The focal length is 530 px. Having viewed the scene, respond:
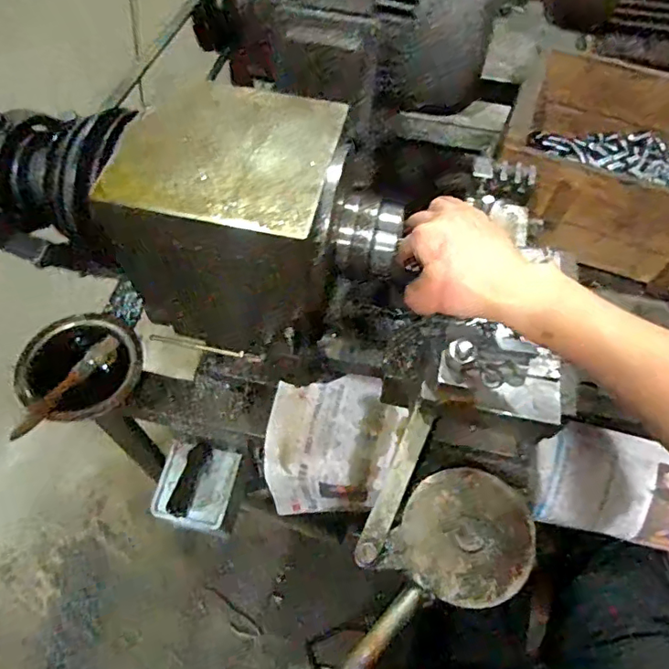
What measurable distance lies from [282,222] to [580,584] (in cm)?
55.5

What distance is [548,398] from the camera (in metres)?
0.438

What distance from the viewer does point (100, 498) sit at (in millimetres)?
1303

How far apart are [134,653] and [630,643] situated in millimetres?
1010

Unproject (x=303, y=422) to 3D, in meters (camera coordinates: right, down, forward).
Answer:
(-0.035, 0.101, 0.614)

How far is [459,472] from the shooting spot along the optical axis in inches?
16.89

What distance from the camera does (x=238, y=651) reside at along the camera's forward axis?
1.141m

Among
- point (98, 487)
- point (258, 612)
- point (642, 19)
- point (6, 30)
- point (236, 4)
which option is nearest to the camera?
point (236, 4)

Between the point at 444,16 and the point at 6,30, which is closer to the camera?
the point at 444,16

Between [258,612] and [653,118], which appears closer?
[653,118]

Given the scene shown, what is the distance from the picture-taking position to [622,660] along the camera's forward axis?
0.582 metres

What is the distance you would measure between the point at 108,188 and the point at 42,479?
1.195 metres

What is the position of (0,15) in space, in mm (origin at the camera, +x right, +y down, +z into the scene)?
(-955, -913, 1509)

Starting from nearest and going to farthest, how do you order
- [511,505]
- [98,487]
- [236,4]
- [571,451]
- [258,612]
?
[511,505]
[571,451]
[236,4]
[258,612]
[98,487]

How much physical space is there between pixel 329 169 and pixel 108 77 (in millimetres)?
1680

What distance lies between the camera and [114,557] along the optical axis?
4.134 ft

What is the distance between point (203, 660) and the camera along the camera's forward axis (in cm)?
114.2

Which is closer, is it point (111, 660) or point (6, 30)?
point (111, 660)

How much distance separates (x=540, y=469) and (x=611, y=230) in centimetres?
34.1

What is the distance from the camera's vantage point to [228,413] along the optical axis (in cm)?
65.6

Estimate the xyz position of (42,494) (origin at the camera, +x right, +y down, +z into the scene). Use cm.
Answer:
(-72.9, 40.0, 132.8)

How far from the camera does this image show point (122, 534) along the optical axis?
1279 mm

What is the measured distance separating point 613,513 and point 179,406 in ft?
1.703
